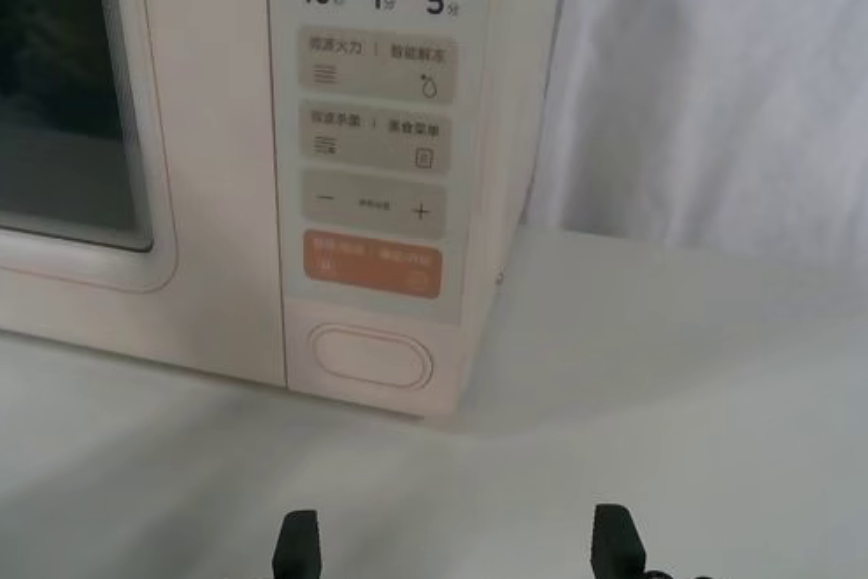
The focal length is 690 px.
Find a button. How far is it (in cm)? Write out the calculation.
Pixel: (360, 355)
Endpoints: (311, 345), (432, 367)
Size in the image = √((432 − 311)² + (367 − 345)²) = 123 px
Real size ≈ 5.5 cm
Distance from the camera = focal length × real size ÷ size in the image = 690 × 5.5 ÷ 123 = 30.9 cm
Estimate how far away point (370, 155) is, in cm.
25.9
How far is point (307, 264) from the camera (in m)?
0.289
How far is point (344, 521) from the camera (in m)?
0.279
